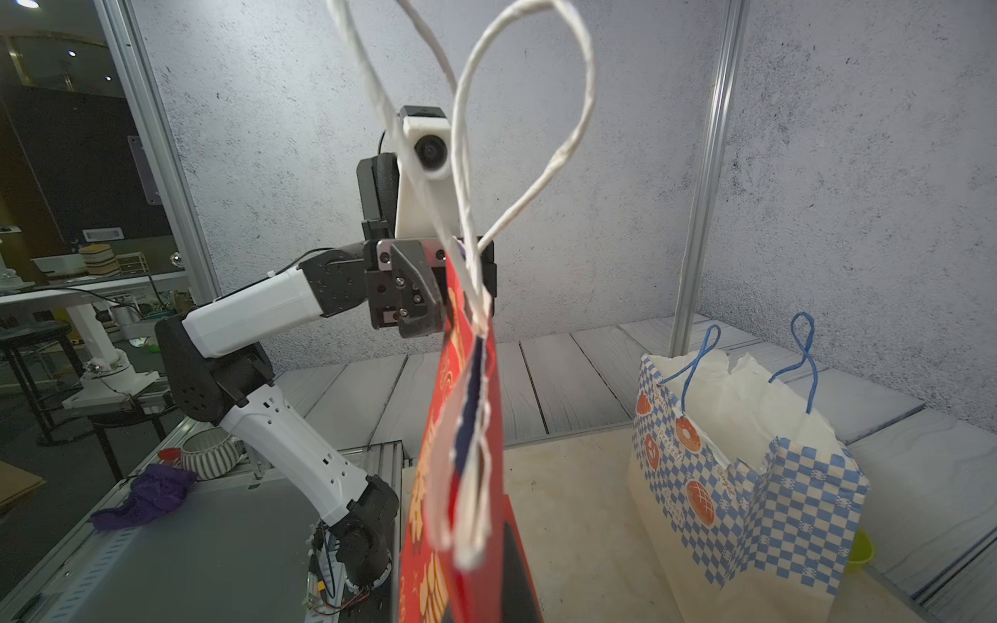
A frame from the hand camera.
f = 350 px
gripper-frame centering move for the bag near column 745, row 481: right: 25.7 centimetres and down: 19.9 centimetres
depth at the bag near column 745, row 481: 35.6 centimetres
